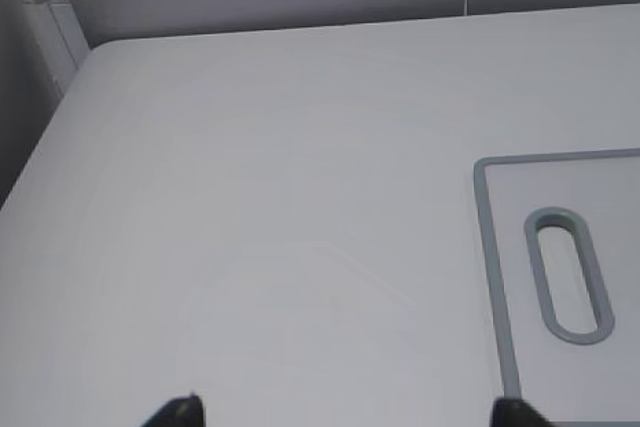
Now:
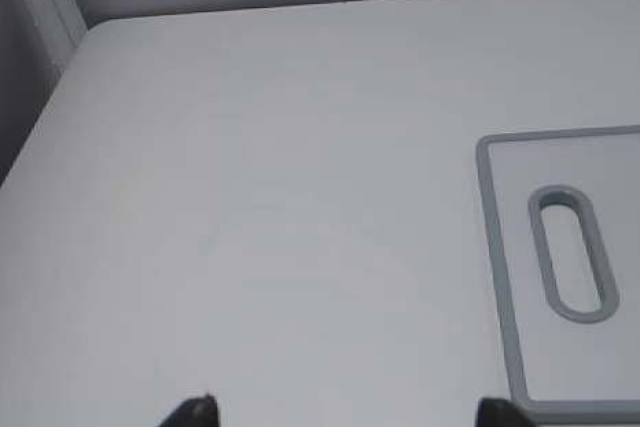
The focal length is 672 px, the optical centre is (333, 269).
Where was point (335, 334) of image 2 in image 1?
[334, 354]
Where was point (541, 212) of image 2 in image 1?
[538, 233]
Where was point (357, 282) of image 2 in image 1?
[356, 302]
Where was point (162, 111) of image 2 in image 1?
[163, 131]
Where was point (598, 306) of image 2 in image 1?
[594, 329]
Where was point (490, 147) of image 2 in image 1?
[488, 169]
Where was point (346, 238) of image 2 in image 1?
[345, 258]
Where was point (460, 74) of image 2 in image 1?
[458, 97]
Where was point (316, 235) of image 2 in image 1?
[315, 255]
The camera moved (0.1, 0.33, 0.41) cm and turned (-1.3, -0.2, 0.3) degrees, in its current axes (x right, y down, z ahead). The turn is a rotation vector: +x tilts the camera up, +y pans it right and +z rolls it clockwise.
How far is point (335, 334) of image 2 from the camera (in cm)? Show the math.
Same point in image 1: (334, 354)
Lens distortion: small
Corrected for the turn = (334, 354) rotated by (1.3, 0.2, -0.3) degrees = (337, 339)
Parallax in y = 339 - 334 = 5 px, too small to triangulate
Depth ≈ 40.0 cm
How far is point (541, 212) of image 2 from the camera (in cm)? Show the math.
Same point in image 1: (538, 233)
Lens distortion: small
Corrected for the turn = (538, 233) rotated by (1.3, 0.2, -0.3) degrees = (541, 217)
Parallax in y = 217 - 212 = 5 px, too small to triangulate
Depth ≈ 44.3 cm
